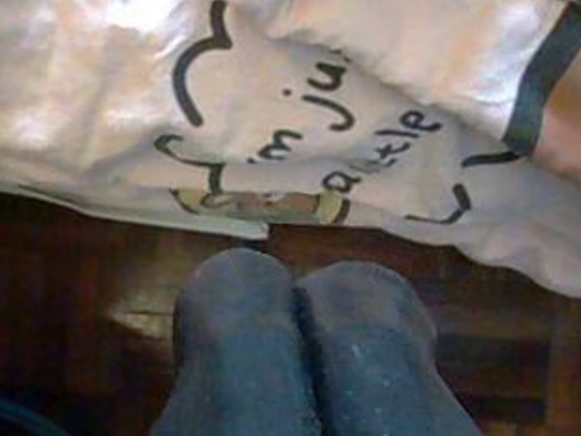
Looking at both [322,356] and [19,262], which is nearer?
[322,356]

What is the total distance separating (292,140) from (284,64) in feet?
0.093

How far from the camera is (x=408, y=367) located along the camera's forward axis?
0.228 ft

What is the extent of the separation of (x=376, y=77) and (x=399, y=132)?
0.096 feet

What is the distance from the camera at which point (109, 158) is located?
284 mm

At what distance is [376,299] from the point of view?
82mm

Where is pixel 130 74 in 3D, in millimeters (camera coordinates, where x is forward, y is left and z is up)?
(260, 56, 49)

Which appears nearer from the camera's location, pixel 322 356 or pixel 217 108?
pixel 322 356

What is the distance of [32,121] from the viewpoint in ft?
0.888

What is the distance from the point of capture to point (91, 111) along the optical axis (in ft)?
0.880

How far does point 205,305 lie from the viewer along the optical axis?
0.269 ft

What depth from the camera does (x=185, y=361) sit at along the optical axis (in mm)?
74

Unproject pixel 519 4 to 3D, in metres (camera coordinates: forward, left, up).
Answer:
(0.232, -0.067, 0.062)

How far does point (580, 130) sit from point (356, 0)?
8.0 centimetres

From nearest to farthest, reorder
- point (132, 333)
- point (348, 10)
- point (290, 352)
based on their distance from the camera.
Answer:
1. point (290, 352)
2. point (348, 10)
3. point (132, 333)

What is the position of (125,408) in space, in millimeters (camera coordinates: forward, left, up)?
(666, 150, -172)

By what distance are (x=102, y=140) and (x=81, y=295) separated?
426mm

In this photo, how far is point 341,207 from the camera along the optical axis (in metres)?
0.331

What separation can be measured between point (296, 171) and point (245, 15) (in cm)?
6.9

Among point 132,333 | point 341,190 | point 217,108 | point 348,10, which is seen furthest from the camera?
point 132,333

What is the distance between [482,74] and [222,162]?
0.104 m

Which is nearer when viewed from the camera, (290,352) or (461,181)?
(290,352)

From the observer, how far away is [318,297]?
85 millimetres
